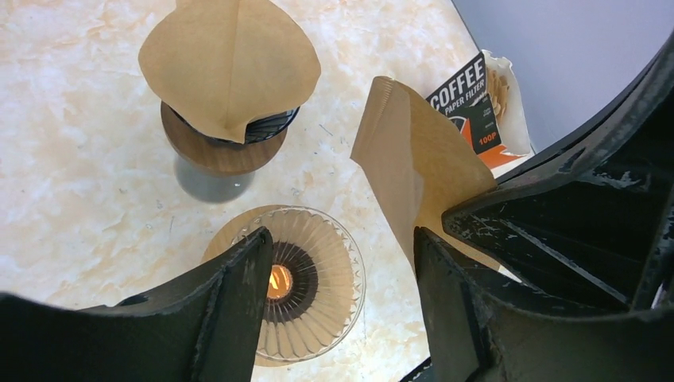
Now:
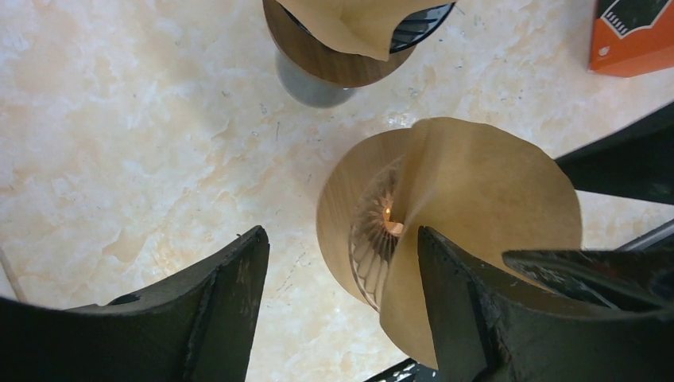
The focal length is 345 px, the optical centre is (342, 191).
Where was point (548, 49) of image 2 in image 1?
hidden
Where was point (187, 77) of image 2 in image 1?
[85, 176]
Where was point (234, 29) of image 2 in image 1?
[138, 138]
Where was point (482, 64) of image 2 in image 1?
[349, 171]
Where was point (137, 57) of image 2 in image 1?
[34, 157]
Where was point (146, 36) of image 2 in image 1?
[48, 139]
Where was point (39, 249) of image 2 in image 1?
out of view
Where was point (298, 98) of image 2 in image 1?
[193, 195]
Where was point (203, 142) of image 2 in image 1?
[93, 234]
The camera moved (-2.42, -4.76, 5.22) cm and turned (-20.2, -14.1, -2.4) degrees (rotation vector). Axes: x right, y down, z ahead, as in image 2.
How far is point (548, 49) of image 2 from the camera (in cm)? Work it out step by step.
Match in image 1: hidden, so can't triangulate
Depth by eye ≈ 37.6 cm
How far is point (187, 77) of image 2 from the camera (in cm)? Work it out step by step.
Match in image 1: (85, 176)
Lens distortion: small
Without the rotation = (85, 176) rotated by (20.2, 14.1, 2.4) degrees = (188, 49)
Shift in y = 49 - 77 = -28 px
Pixels from centre = 49 - 191 = -142 px
Depth = (focal length * move down - pixels from centre * move ahead) / shift = (345 * (-4.76) - (-142) * 5.22) / (-28) = (-1642.2 - (-741.24)) / (-28) = -900.96 / (-28) = 32.2 cm
